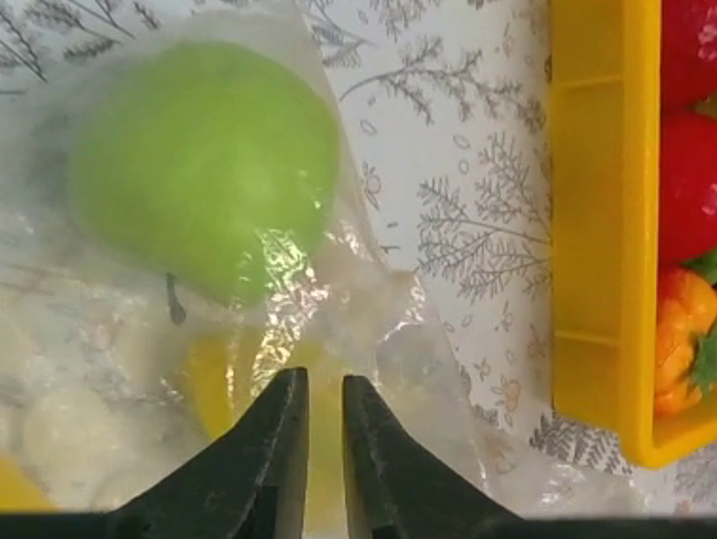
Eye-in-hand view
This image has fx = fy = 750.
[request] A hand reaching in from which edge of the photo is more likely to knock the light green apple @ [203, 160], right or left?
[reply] Left.
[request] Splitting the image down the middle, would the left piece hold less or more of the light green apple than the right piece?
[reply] More.
